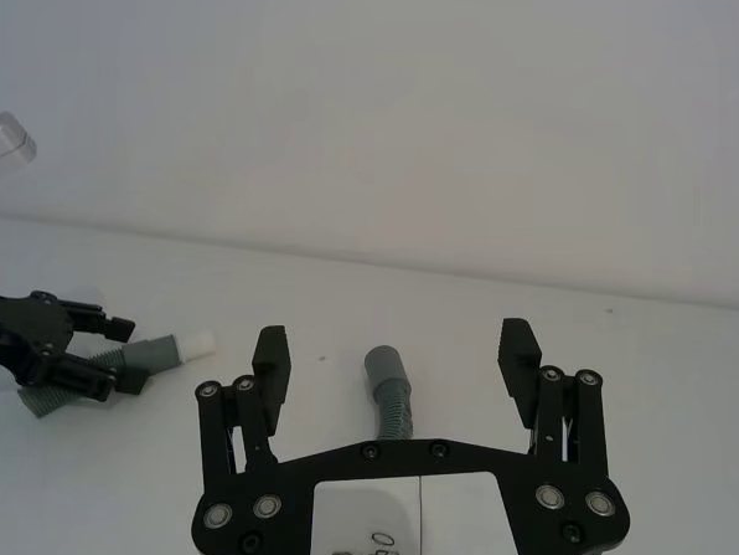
- Could you estimate how far point 189,360 is from the camera, in metres?
- The camera is 0.371 meters from point 189,360.
- Point 336,320 is how far from point 189,360, in metres?
- ~0.120 meters
- Can you tell how far point 336,320 is from the camera, in metres?
- Its depth is about 0.411 meters.
- closest to cam between point 332,314 and point 186,383?
- I'd say point 186,383.
